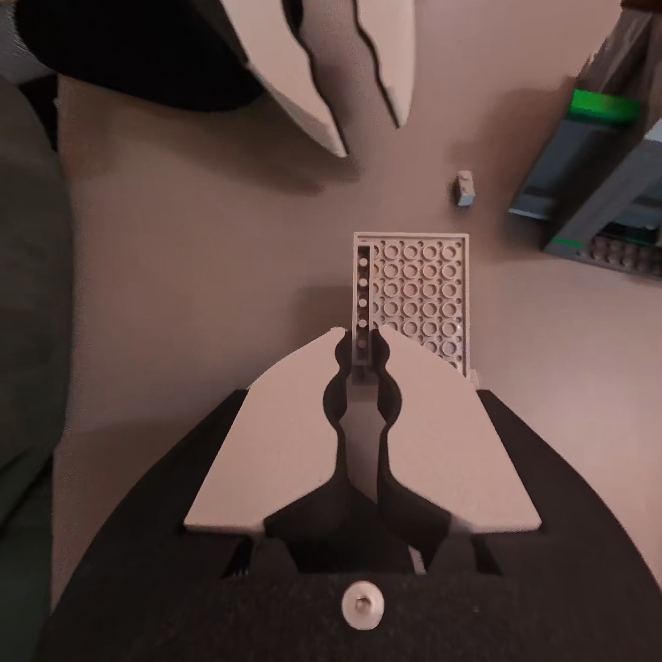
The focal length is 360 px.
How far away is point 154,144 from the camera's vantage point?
9.79 inches

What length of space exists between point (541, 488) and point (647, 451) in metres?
0.153

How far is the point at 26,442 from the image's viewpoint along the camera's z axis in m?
0.179

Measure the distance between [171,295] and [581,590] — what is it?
218 millimetres

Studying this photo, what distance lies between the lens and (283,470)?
72 mm

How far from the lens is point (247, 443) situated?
0.262ft

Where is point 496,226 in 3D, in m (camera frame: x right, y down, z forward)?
(0.097, -0.059, 0.204)

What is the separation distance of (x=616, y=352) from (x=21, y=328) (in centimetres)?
29.4

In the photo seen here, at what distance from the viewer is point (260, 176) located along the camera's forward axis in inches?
9.17

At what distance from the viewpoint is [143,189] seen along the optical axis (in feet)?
0.785

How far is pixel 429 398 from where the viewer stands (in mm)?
89

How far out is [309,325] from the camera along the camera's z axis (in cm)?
20.1

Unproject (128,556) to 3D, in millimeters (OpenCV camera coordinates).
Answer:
(-33, 37, 60)

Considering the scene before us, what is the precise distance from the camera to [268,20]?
160mm

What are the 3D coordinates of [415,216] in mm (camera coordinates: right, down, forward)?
(51, -66, 212)
